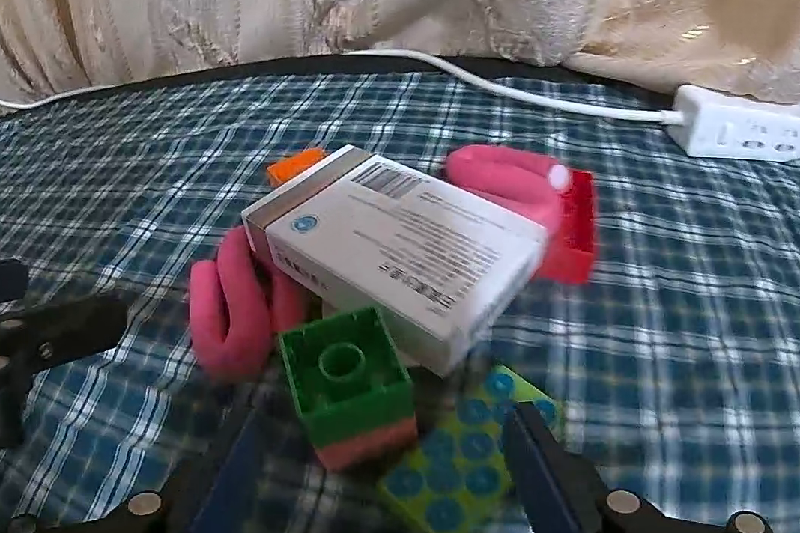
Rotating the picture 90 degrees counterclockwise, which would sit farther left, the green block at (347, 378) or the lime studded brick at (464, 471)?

The green block

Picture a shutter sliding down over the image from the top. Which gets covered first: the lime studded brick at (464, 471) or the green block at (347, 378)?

The green block

